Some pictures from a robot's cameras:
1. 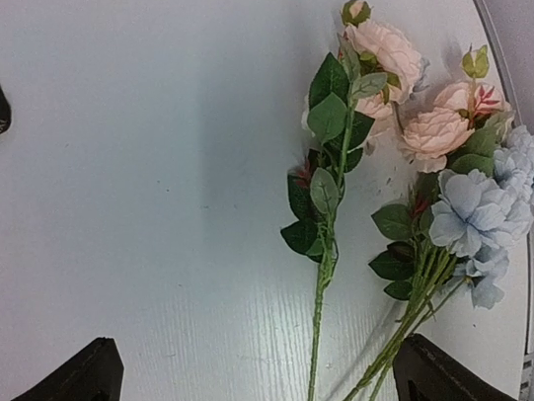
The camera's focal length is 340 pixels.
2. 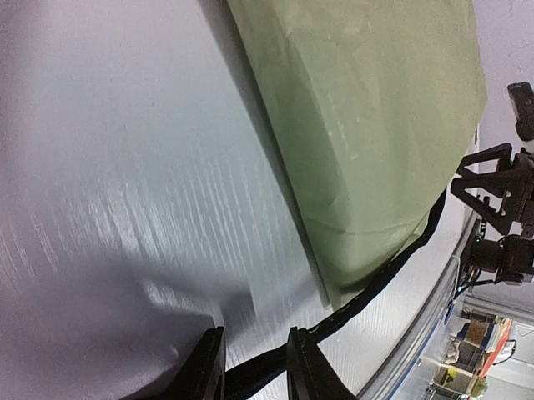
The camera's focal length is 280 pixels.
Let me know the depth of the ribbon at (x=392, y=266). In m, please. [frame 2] 0.138 m
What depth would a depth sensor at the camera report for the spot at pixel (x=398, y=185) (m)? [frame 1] 0.301 m
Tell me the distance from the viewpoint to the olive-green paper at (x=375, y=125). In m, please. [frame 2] 0.091 m
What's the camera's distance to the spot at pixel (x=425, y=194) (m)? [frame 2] 0.128 m
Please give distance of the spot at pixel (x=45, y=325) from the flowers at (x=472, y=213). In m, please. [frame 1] 0.433 m
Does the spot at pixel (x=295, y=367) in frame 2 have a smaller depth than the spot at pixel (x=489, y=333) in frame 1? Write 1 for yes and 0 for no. 1
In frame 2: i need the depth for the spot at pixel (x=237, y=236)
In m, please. 0.096 m
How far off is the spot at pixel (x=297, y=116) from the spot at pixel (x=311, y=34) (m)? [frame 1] 0.091 m
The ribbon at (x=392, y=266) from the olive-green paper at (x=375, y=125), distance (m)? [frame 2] 0.085 m
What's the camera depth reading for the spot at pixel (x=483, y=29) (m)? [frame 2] 0.413 m
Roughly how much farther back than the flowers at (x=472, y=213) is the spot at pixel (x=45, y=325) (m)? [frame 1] 0.100 m
